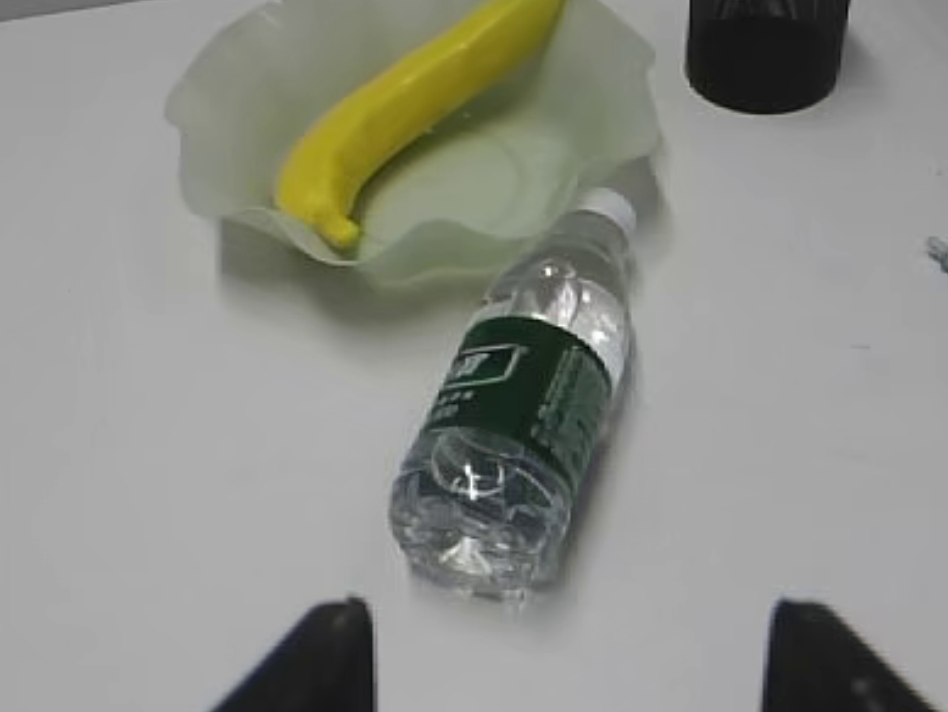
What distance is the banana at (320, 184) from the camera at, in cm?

52cm

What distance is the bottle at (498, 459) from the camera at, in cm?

38cm

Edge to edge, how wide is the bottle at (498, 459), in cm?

6cm

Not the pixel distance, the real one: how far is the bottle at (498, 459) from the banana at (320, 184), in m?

0.19m

